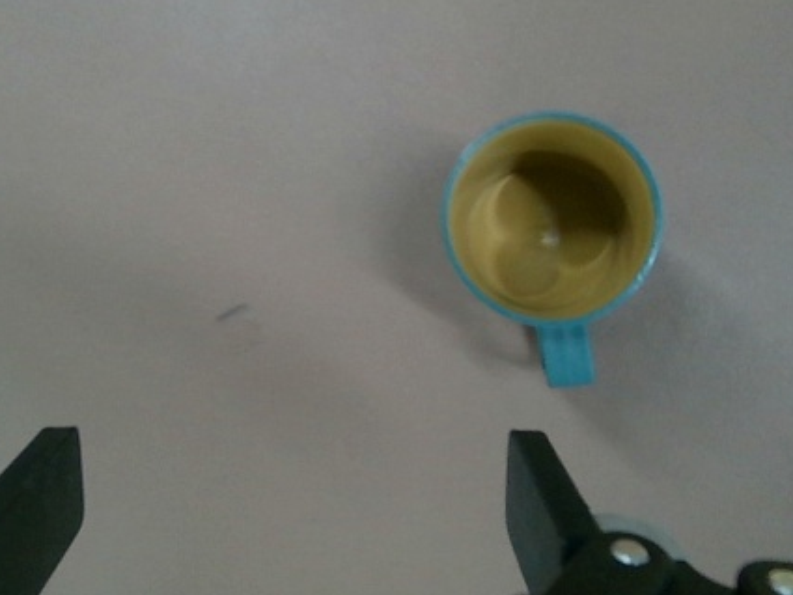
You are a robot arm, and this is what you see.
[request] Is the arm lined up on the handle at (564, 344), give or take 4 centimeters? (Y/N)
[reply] N
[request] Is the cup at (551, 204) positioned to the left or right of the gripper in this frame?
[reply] right
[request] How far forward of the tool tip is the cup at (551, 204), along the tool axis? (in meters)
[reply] 0.209
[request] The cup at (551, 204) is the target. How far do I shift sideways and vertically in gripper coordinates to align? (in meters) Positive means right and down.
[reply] 0.118, -0.041
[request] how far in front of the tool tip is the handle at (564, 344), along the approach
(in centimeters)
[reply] 11.7
